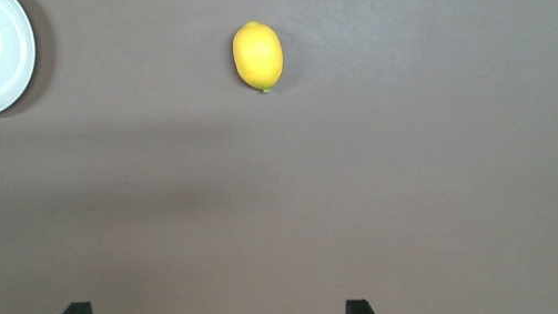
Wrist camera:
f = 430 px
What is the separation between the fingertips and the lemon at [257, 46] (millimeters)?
417 mm
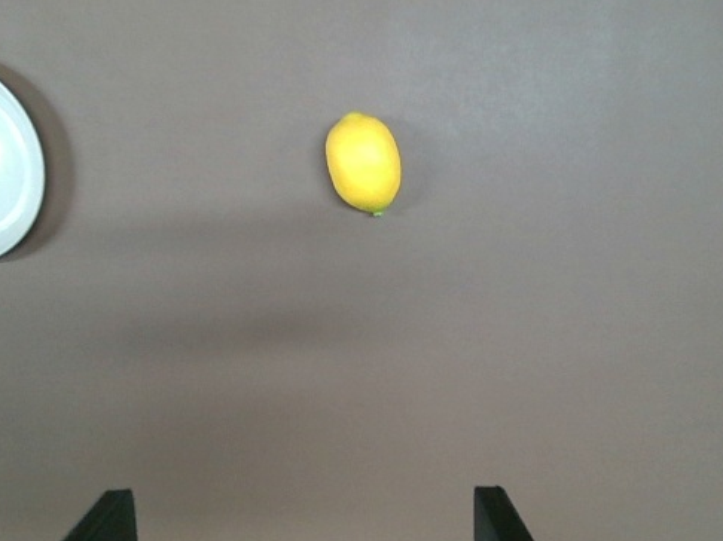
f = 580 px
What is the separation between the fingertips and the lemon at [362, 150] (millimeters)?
360 mm
